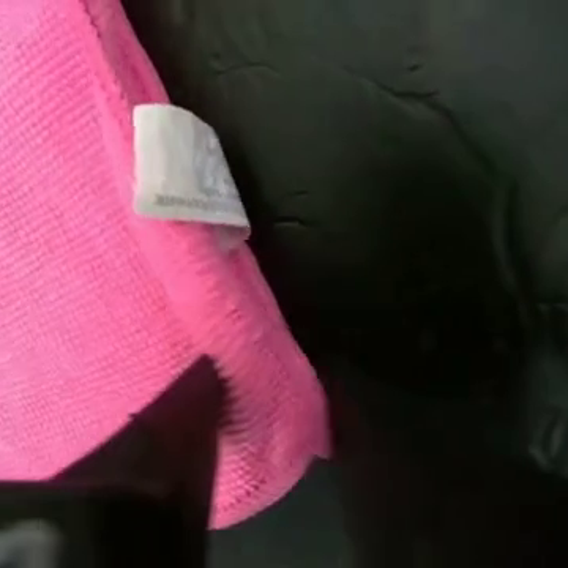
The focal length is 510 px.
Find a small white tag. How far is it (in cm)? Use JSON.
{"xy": [186, 171], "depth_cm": 9.2}
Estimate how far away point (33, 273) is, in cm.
11.8
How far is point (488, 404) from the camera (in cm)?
8.9
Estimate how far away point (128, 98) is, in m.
0.094
